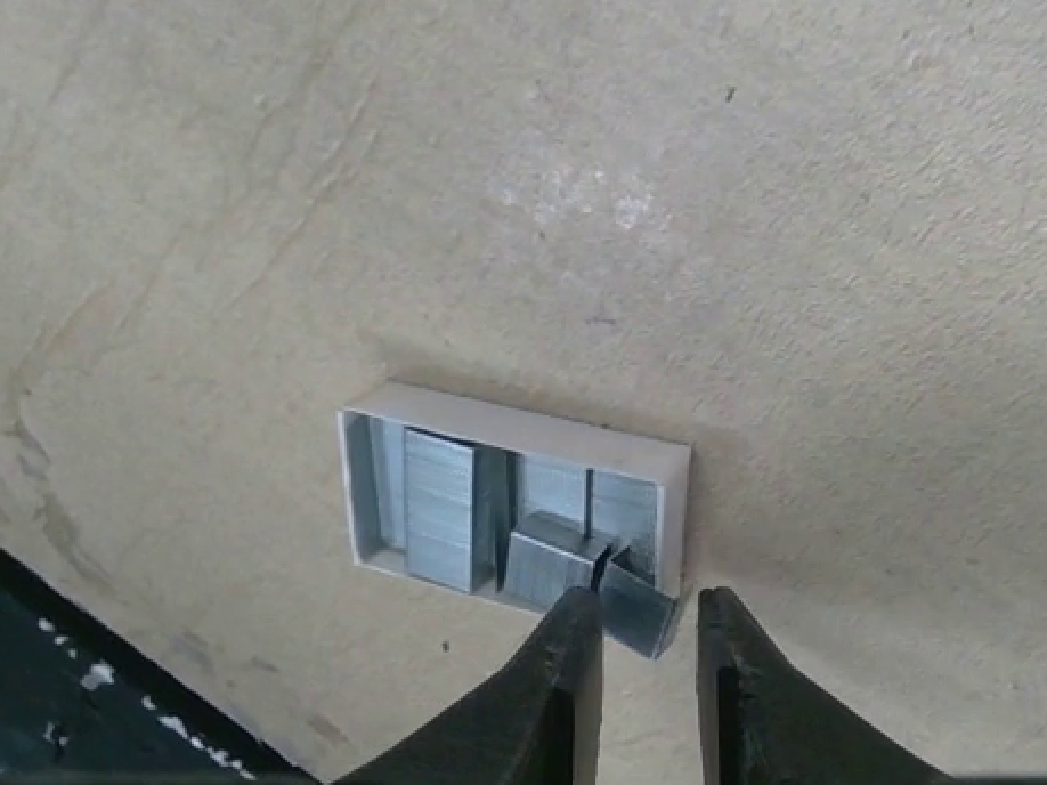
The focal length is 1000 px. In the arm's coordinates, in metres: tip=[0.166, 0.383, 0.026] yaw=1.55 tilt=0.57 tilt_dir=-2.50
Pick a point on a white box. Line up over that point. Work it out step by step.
White box: at (402, 407)
Where the gripper would land: (656, 594)
Gap right in the image: about -0.045 m
Gap up in the image: about 0.024 m
Image right, in the arm's axes = (cos(yaw), sin(yaw)) = (cos(1.55), sin(1.55)) = (0.021, 1.000)
Image up, in the arm's axes = (-sin(yaw), cos(yaw)) = (-1.000, 0.021)
Move = gap right * image right + gap up * image up = -0.045 * (0.021, 1.000) + 0.024 * (-1.000, 0.021) = (-0.025, -0.044) m
Goal = tip + move = (0.166, 0.383) + (-0.025, -0.044) = (0.141, 0.339) m
Length of the move = sqrt((-0.025)^2 + (-0.044)^2) = 0.051 m
Already lined up (within 0.02 m)? 0.051 >= 0.02, so no
